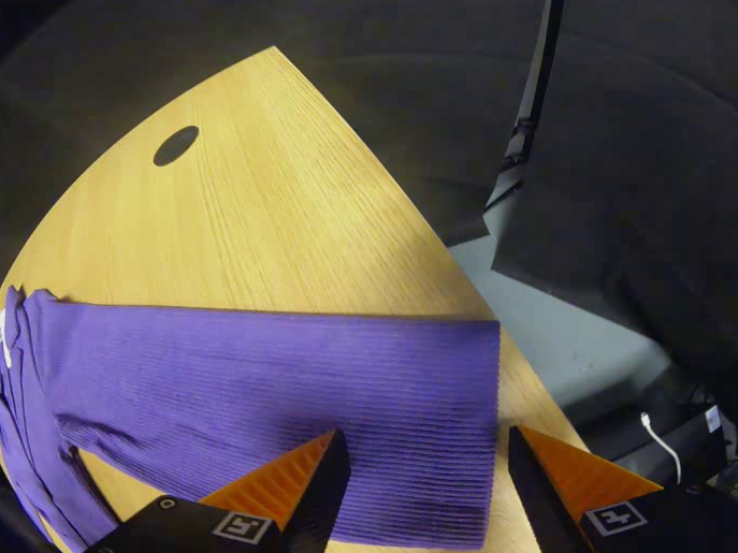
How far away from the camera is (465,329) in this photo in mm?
147

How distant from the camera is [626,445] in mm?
365

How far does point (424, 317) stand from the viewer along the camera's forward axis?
6.21 inches

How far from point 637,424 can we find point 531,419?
47.7 centimetres

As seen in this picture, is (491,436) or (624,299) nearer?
(491,436)

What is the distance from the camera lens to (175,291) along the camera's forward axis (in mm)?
190

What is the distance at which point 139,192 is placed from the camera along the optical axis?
0.804 ft

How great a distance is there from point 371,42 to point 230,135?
24.0 centimetres

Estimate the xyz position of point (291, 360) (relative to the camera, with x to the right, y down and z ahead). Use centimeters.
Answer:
(-3.8, 4.5, 15.8)

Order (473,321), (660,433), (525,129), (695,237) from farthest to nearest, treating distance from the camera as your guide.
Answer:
(525,129), (695,237), (660,433), (473,321)

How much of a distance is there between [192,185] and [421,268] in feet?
0.616

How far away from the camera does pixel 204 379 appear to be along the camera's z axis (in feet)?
0.536

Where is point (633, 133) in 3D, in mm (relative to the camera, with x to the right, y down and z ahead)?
(391, -264, 371)

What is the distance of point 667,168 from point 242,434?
634 millimetres

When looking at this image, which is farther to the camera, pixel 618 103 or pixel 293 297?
pixel 618 103

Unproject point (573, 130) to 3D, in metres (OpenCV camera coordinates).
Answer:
(0.340, -0.299, 0.473)

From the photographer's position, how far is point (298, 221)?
19.1 cm

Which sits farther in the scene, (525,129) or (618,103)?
(525,129)

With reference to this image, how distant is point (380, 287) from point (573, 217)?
66.1cm

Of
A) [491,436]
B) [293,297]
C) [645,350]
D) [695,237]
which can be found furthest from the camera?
[645,350]

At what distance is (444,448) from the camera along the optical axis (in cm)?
12.6

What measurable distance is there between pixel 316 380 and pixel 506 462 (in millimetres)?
96

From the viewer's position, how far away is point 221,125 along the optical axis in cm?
25.8
